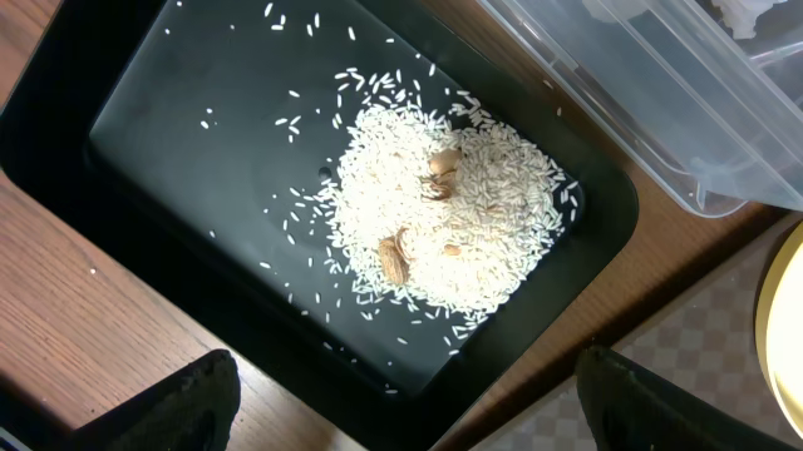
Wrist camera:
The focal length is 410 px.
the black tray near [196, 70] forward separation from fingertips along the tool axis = 17.0 cm.
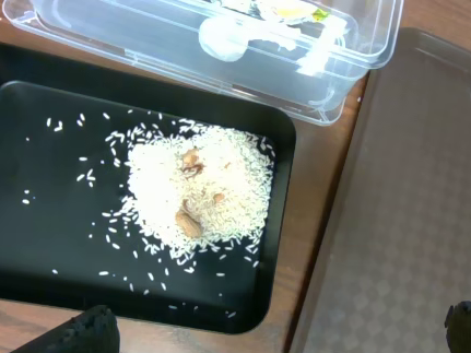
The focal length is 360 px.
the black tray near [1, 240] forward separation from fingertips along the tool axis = 16.2 cm.
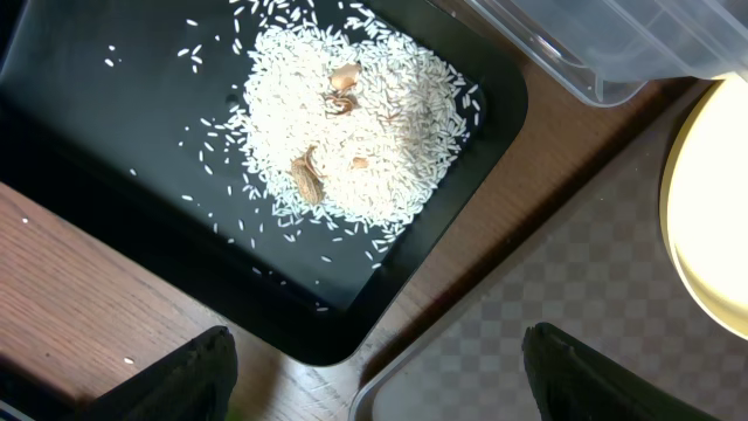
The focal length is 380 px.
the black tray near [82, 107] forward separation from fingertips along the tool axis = 15.7 cm.
